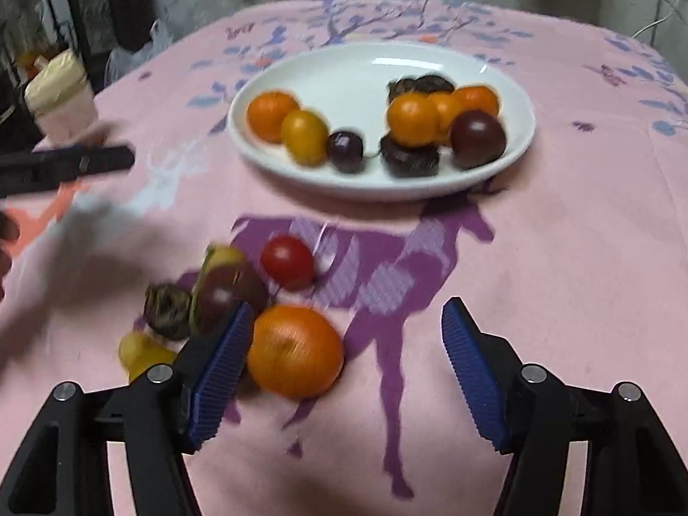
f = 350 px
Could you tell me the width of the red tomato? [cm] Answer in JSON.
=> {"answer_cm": 3.3}
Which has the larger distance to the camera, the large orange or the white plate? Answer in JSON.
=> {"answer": "white plate"}
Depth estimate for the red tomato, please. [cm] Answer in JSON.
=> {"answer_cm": 17.9}
